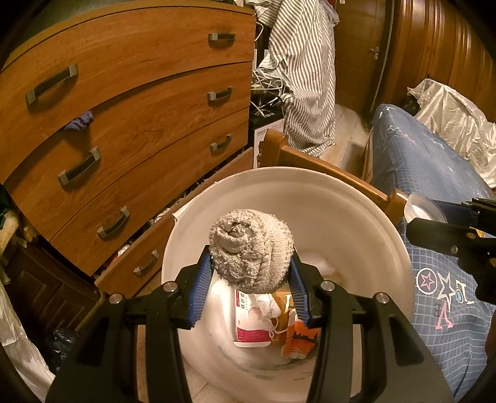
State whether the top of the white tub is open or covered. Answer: The top of the white tub is open.
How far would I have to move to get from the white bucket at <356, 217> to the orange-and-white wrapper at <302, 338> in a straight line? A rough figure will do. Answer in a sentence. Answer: Between the white bucket at <356, 217> and the orange-and-white wrapper at <302, 338>, the distance is 7 in.
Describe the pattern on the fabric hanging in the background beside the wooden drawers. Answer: It has narrow dark and light stripes.
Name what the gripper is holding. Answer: a rolled beige cloth
